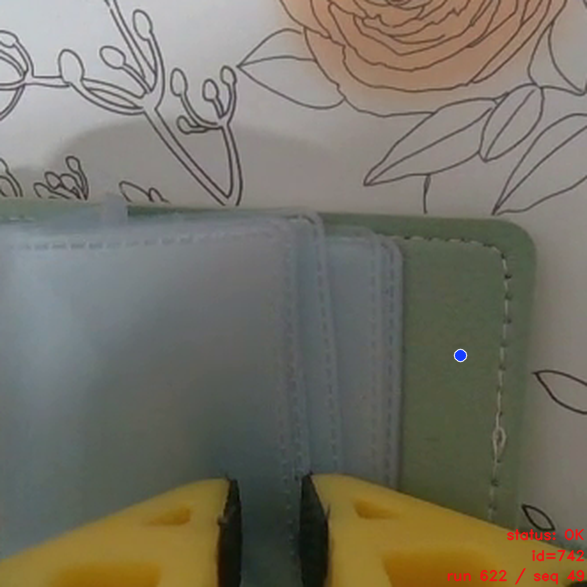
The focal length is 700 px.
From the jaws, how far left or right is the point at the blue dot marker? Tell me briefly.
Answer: About 1.0 inches to the right.
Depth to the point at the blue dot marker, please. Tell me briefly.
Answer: Close to 3.6 inches.
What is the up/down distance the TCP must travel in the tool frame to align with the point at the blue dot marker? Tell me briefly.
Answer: 0.8 inches up in the tool frame.
